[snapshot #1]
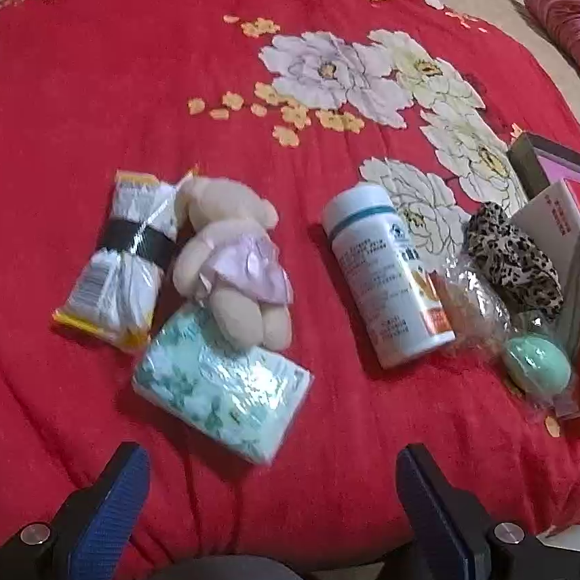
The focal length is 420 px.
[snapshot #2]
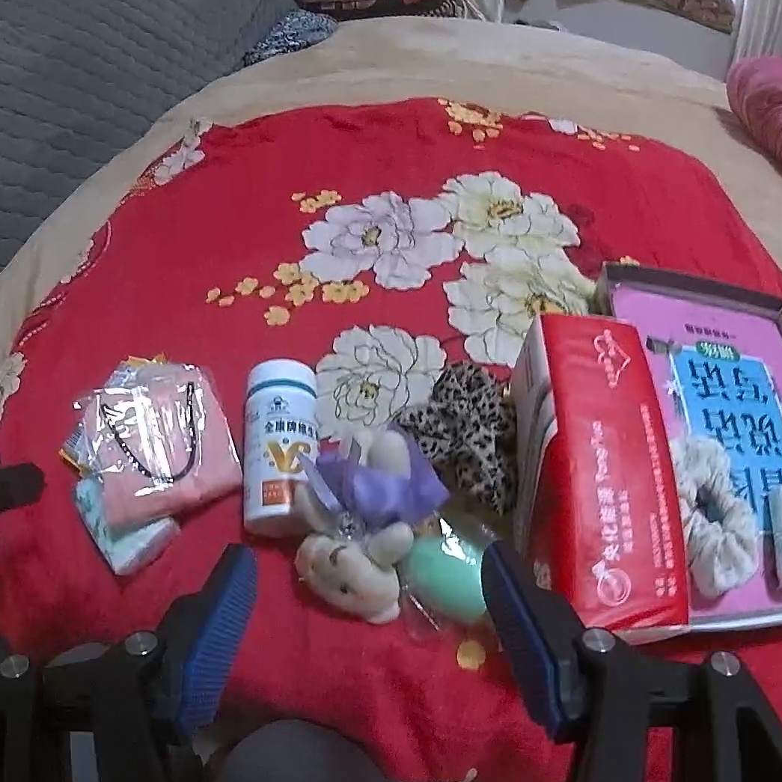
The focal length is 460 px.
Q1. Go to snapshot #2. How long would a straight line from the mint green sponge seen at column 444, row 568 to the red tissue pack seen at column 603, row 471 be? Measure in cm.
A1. 9.3 centimetres.

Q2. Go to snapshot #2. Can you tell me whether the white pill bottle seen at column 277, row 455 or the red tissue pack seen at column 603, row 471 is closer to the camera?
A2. The red tissue pack.

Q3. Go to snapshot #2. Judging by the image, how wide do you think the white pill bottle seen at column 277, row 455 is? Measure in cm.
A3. 4.7 centimetres.

